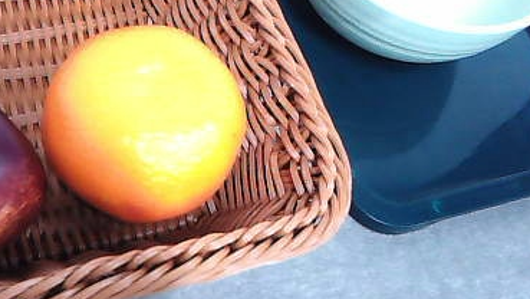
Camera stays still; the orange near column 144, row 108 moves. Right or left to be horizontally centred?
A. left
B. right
B
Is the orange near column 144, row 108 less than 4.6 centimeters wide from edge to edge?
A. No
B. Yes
A
